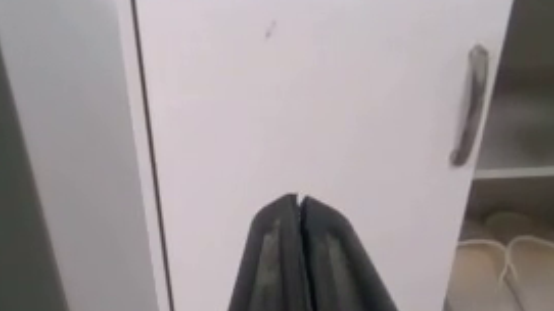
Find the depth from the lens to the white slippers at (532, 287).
Approx. 0.731 m
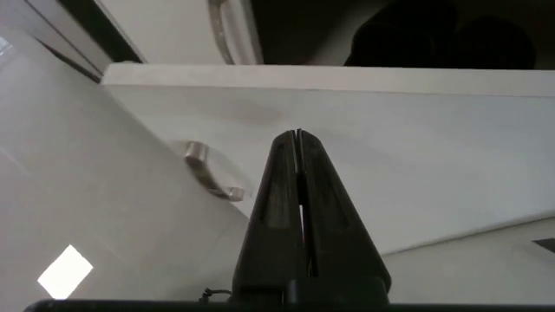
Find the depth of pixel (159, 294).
Approx. 0.859 m
